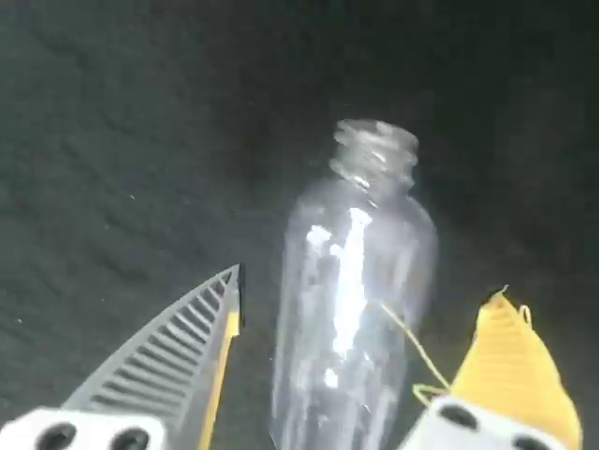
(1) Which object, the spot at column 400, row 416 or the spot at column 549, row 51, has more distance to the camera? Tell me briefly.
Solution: The spot at column 400, row 416, I'd say.
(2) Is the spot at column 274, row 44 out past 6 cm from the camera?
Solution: yes
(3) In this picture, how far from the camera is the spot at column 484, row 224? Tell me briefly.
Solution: 14.2 cm from the camera.
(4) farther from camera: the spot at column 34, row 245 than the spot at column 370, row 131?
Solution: yes
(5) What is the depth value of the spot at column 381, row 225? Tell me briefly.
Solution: About 13.2 cm.
